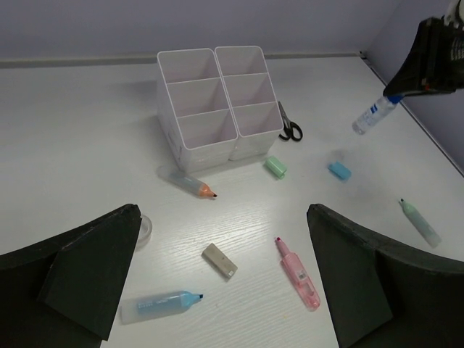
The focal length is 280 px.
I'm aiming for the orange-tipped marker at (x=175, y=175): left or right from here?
Left

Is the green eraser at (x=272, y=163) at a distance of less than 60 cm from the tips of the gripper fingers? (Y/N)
Y

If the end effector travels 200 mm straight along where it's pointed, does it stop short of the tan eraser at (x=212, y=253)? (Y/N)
N

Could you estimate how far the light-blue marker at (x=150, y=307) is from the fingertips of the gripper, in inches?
Roughly 10.6 in

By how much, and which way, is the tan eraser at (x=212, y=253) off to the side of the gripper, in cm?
Left 2.6 cm

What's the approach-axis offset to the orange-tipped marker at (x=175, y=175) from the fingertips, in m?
Roughly 0.217 m

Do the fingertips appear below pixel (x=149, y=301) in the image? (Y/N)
N

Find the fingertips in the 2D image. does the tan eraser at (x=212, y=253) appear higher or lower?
Lower

